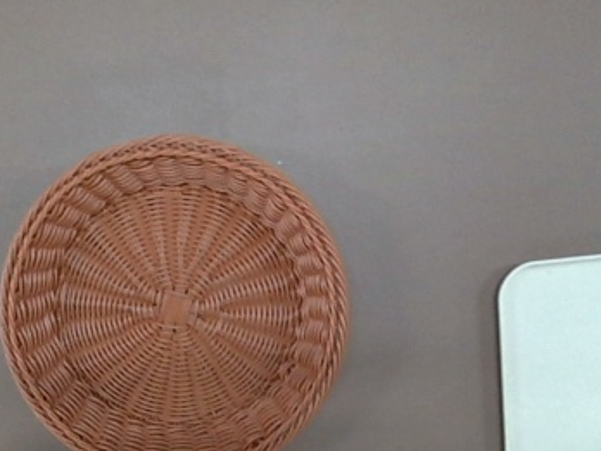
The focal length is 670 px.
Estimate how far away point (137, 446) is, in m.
0.598
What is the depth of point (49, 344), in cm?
59.4
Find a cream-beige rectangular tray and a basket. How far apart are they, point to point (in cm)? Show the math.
Cream-beige rectangular tray: at (589, 323), depth ~ 61.8 cm
Basket: at (175, 306), depth ~ 60.1 cm
Gap in the image plane ~ 38.3 cm
Depth gap = 61.8 - 60.1 = 1.7 cm
Total distance = sqrt(gap in the image plane**2 + depth gap**2) = sqrt(38.3**2 + 1.7**2) = 38.3 cm
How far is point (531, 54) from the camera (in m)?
0.584
